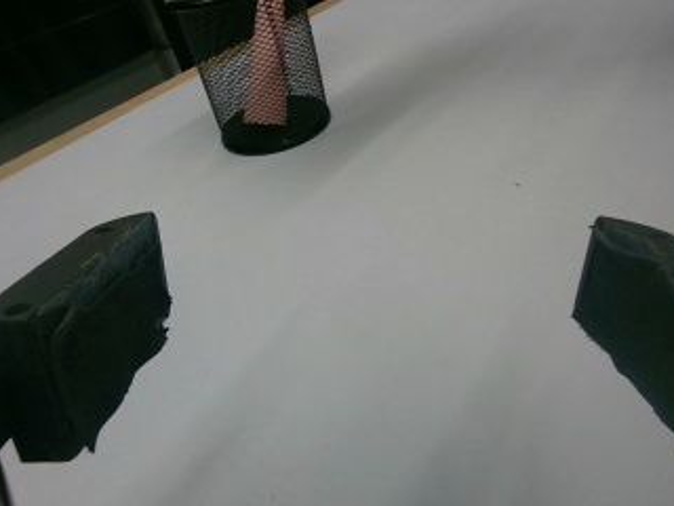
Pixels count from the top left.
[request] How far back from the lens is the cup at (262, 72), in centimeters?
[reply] Maybe 28 cm.
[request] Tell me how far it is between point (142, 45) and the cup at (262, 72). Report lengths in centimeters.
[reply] The distance is about 178 cm.
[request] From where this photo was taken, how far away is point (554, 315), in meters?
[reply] Somewhere near 0.17 m.
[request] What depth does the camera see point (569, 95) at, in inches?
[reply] Roughly 12 in from the viewpoint.
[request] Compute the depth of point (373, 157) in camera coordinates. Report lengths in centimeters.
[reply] Approximately 29 cm.
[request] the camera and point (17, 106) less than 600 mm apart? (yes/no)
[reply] no
